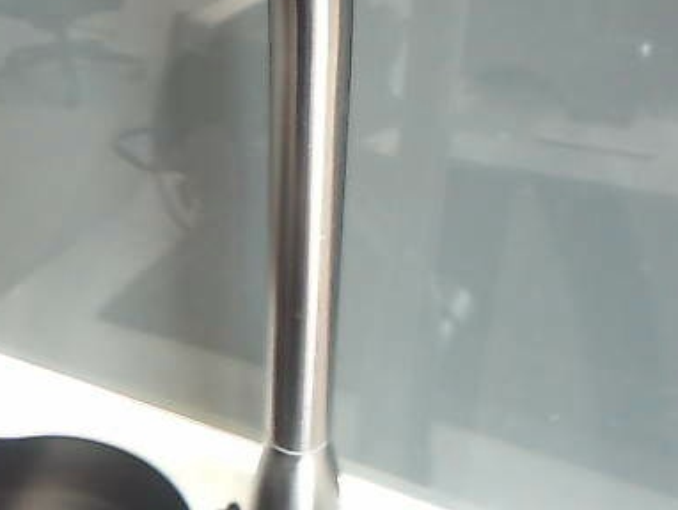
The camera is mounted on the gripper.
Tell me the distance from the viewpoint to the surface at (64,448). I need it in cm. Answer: 7.3
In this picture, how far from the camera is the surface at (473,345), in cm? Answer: 34.5
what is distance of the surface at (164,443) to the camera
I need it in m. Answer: 0.411
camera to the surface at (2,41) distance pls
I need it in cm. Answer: 34.9
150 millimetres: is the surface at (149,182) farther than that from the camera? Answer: Yes
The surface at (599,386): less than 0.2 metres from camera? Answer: No
